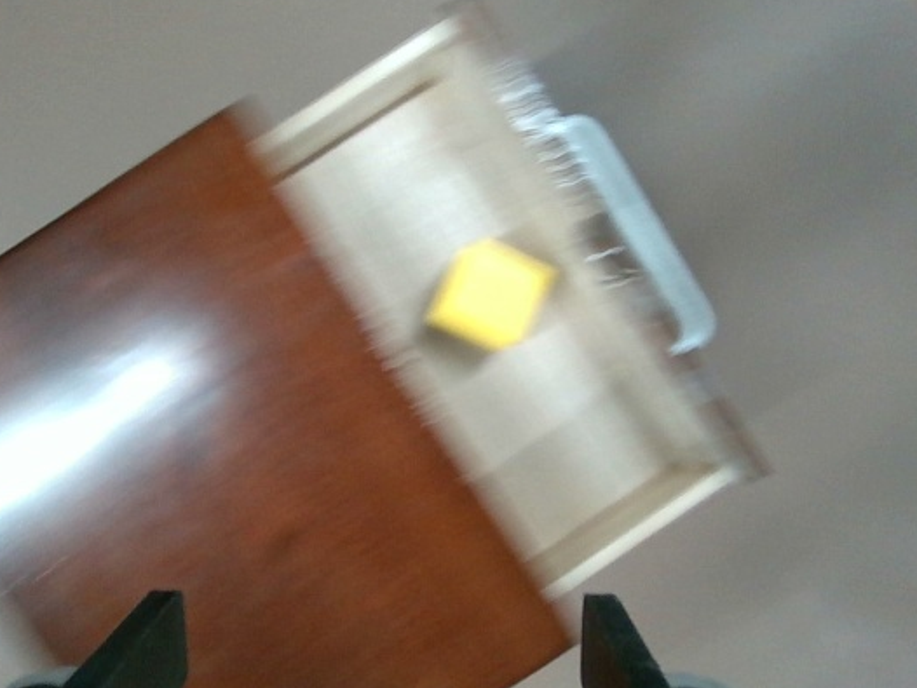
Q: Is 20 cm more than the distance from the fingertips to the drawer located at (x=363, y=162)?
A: no
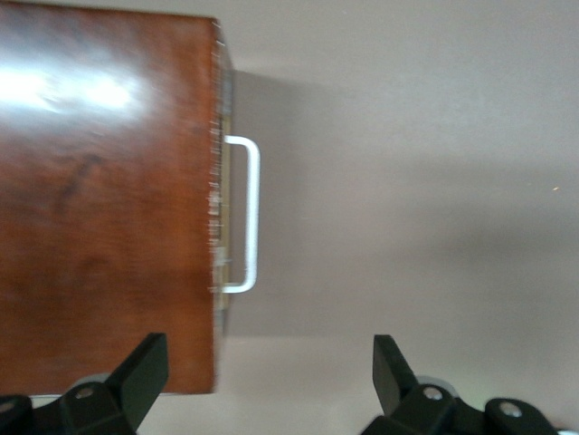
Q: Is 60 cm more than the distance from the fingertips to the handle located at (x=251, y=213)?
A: yes
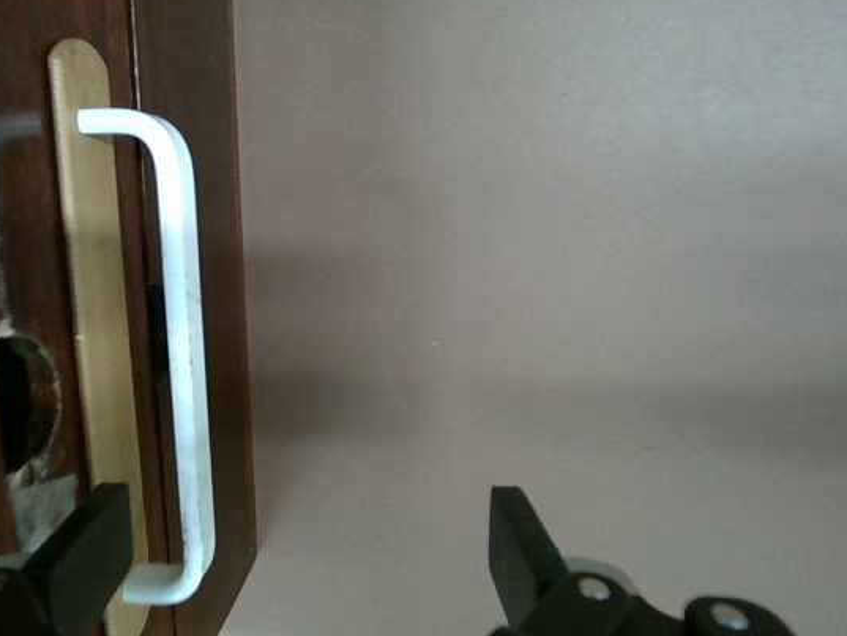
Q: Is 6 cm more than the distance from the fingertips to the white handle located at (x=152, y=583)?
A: no
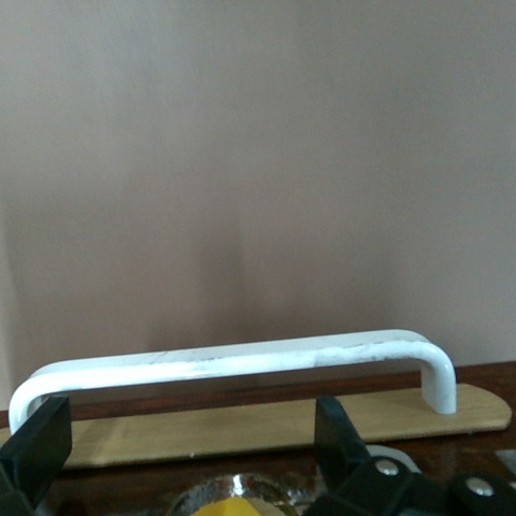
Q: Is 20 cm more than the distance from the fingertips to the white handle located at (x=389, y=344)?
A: yes
